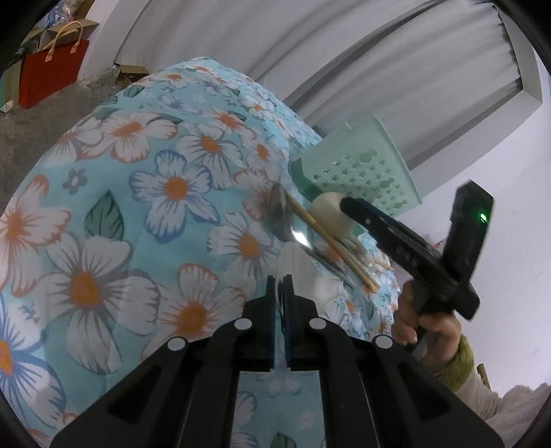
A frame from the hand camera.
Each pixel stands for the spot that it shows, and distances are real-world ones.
### How far is it from the spot at (124, 212) over to the spot at (130, 208)? Reply in plain English.
The spot at (124, 212) and the spot at (130, 208) are 0.005 m apart.

### Please identify which of the spot at (124, 212) and the spot at (201, 187) is nearest the camera. Reply in plain English.
When the spot at (124, 212) and the spot at (201, 187) are compared by distance to the camera, the closer is the spot at (124, 212).

### Which lies at a shorter distance from the camera: the spot at (187, 75) or the spot at (130, 208)? Reply in plain English.
For the spot at (187, 75) versus the spot at (130, 208), closer to the camera is the spot at (130, 208).

### What's the camera's distance to the spot at (216, 312)? Reply in plain English.
The estimated depth of the spot at (216, 312) from the camera is 0.115 m.

### Roughly how far is the spot at (216, 312) from the spot at (315, 348) in the actual scene? Reply in plain English.
The distance from the spot at (216, 312) to the spot at (315, 348) is 0.067 m.

### How far is the spot at (371, 166) from where the picture was taken? Reply in plain English.
The depth at the spot at (371, 166) is 0.247 m.

### What is the distance between the camera and the spot at (315, 348)? Reply in plain English.
The spot at (315, 348) sits 0.069 m from the camera.

